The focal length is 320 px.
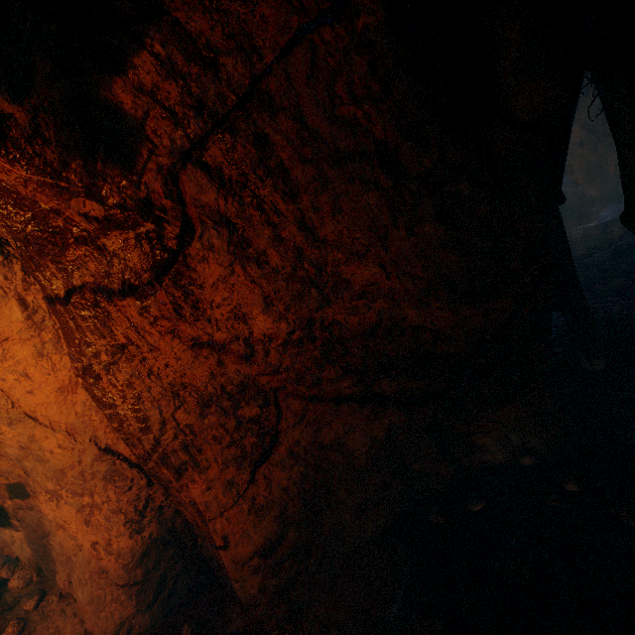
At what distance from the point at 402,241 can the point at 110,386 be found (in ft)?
8.64

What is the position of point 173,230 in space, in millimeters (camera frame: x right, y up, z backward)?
(-1015, 610, -2232)

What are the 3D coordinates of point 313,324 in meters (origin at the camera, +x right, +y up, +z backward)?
(-0.04, -0.06, -2.51)

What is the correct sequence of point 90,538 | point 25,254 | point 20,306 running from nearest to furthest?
point 25,254
point 20,306
point 90,538

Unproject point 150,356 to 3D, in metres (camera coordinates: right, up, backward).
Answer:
(-1.38, -0.32, -2.63)

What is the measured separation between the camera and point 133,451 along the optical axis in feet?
9.64

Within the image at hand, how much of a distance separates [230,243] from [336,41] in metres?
1.32

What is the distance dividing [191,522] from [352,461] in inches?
73.5

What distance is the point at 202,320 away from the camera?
252cm

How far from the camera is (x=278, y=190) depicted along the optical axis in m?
2.19

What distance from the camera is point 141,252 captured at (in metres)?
2.27

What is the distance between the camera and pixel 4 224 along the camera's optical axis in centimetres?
227

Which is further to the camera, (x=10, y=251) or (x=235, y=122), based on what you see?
(x=10, y=251)

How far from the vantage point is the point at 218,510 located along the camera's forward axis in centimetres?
289

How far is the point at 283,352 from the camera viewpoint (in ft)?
8.59

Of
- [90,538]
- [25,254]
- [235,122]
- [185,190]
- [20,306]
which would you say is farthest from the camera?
[90,538]

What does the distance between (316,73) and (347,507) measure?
3.50m

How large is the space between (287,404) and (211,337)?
35.6 inches

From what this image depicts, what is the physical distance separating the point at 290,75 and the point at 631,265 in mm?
6465

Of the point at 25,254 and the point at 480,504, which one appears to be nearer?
the point at 25,254

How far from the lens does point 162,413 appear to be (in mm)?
2746

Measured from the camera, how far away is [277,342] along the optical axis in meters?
2.57

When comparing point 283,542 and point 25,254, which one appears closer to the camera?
point 25,254
